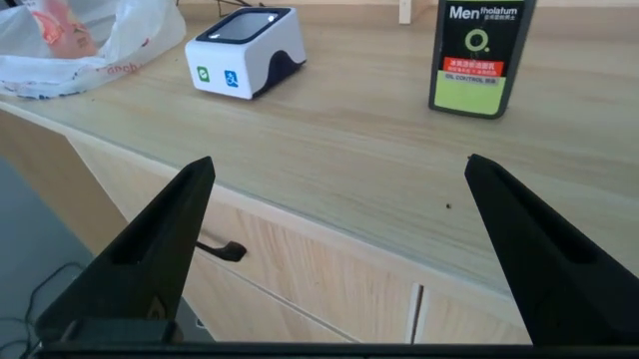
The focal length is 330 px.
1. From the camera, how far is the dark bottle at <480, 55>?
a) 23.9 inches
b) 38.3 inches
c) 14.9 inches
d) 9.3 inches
d) 9.3 inches
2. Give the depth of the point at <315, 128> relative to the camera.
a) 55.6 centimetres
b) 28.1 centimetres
b) 28.1 centimetres
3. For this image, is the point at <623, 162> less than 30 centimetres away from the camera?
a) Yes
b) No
a) Yes
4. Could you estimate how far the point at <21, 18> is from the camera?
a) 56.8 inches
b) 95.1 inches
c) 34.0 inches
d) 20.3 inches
d) 20.3 inches
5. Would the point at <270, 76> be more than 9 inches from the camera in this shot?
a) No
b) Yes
b) Yes
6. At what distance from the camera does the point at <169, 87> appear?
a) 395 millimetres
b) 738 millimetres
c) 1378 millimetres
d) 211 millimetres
a) 395 millimetres
